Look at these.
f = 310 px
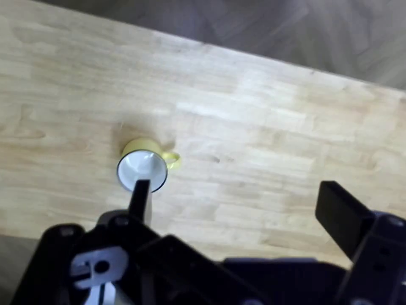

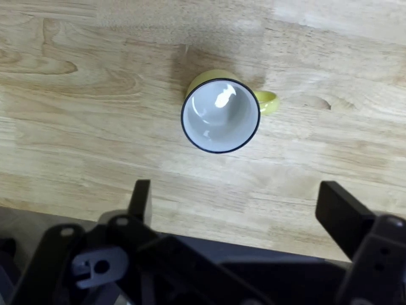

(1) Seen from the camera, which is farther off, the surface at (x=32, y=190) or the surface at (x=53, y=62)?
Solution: The surface at (x=32, y=190).
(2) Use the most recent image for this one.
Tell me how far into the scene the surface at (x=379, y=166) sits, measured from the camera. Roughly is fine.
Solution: Approximately 52 centimetres.
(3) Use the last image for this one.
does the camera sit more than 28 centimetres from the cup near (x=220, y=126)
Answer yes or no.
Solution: Yes.
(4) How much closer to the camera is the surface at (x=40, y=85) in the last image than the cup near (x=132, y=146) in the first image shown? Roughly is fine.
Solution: 16 centimetres.
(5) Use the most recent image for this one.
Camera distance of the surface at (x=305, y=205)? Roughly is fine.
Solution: Approximately 55 centimetres.
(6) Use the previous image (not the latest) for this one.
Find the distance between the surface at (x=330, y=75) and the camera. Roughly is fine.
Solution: Approximately 66 centimetres.
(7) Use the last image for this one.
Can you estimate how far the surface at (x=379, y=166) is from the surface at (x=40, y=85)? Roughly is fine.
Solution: Approximately 54 centimetres.
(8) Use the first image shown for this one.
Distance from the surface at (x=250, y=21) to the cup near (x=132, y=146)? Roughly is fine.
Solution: Approximately 92 centimetres.
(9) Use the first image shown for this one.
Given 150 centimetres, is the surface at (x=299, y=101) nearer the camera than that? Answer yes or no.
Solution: Yes.
